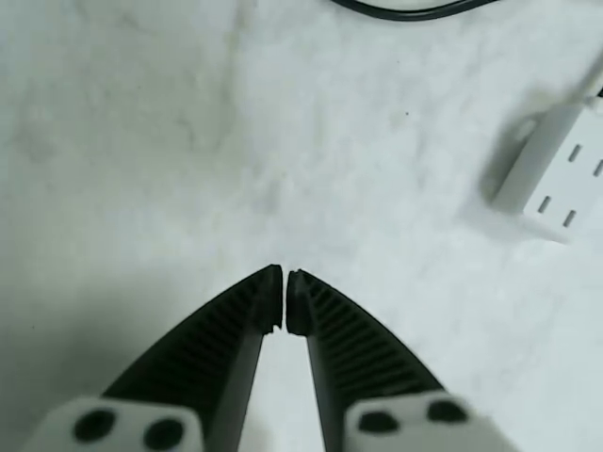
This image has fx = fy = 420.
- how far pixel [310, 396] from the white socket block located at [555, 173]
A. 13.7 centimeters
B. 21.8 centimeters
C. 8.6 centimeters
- A
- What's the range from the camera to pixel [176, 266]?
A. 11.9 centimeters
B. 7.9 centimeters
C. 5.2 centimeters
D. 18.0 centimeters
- D
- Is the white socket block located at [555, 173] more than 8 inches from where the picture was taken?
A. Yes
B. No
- B
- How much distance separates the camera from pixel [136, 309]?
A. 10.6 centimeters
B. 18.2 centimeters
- B
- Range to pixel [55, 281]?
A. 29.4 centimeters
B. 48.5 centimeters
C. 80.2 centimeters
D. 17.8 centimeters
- D
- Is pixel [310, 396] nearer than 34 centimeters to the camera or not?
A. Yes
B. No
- A
